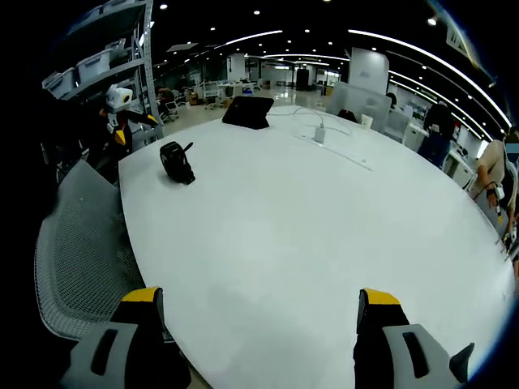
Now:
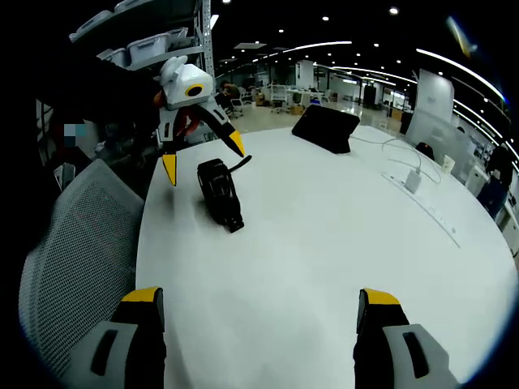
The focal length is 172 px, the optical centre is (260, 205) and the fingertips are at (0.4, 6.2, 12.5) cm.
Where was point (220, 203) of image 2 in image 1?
[177, 168]
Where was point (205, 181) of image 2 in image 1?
[167, 156]
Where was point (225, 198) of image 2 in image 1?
[181, 164]
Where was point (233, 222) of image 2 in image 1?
[188, 178]
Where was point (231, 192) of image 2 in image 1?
[184, 160]
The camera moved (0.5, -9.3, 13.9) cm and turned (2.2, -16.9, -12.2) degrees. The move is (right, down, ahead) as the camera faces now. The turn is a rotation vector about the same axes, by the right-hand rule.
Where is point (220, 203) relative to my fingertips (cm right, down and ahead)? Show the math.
Same point in image 1: (177, 168)
Lens distortion: too large to triangulate
Depth by eye: about 24.2 cm
Right of the camera: about -5.8 cm
Down from the camera: about -0.2 cm
From the fingertips = (right, down, depth) - fingertips = (-5.8, -0.2, 24.2) - (0.4, 6.2, 12.5) = (-6.2, -6.4, 11.7) cm
Between the fingers? no
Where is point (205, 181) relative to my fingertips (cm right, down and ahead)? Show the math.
Same point in image 1: (167, 156)
Lens distortion: too large to triangulate
Depth by eye: about 24.7 cm
Right of the camera: about -8.3 cm
Down from the camera: about -3.5 cm
From the fingertips = (right, down, depth) - fingertips = (-8.3, -3.5, 24.7) - (0.4, 6.2, 12.5) = (-8.7, -9.7, 12.2) cm
Between the fingers? no
